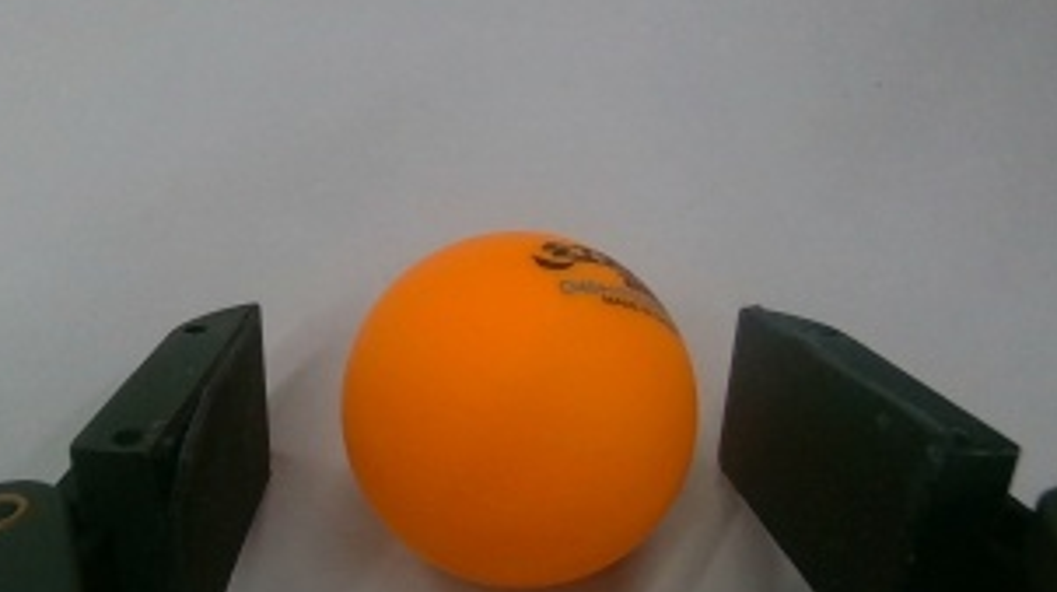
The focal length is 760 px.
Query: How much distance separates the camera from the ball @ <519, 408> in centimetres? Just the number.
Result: 7.4
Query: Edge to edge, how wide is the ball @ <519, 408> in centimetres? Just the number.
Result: 3.7
